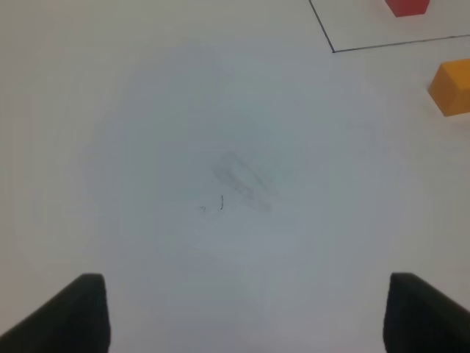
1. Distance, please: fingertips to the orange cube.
Approximately 40.4 cm.
